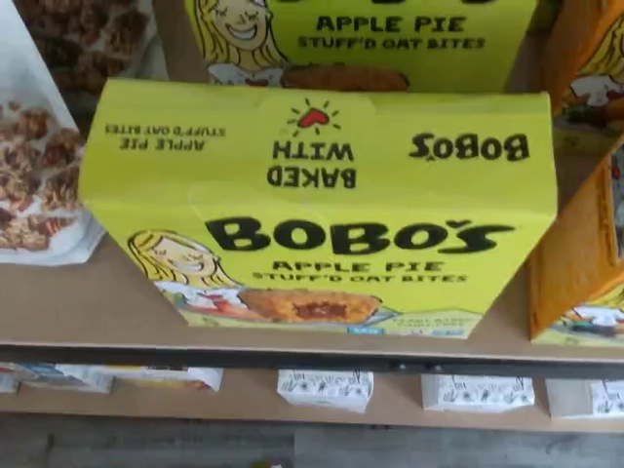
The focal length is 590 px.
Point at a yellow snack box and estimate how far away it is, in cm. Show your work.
Pixel: (285, 209)
Edge pixels: (83, 201), (553, 217)
Apparent size = √((553 − 83)² + (217 − 201)²) = 470 px
True size ≈ 15.2 cm
Depth = focal length × true size ÷ apparent size = 590 × 15.2 ÷ 470 = 19.1 cm
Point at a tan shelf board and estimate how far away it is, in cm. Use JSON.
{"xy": [248, 397], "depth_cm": 95.1}
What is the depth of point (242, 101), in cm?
20.2
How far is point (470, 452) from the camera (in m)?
0.970
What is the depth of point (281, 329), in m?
0.322
